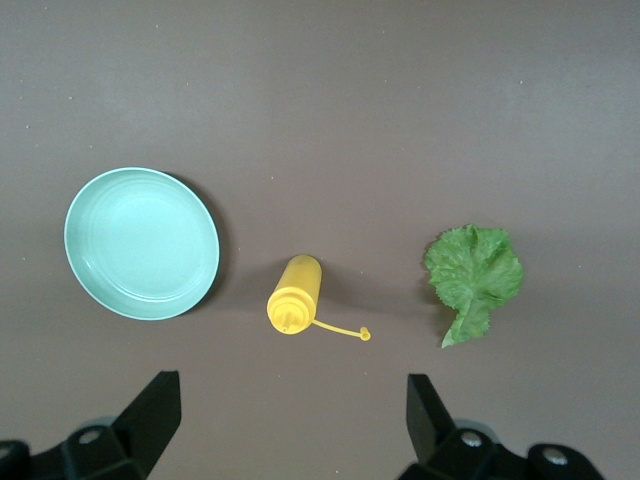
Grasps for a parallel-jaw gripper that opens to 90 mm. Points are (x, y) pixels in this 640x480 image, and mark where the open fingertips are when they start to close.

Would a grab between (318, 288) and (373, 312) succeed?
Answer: No

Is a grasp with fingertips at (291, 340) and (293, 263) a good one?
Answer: Yes

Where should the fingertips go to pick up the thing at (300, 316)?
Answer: [[260, 293], [325, 312]]

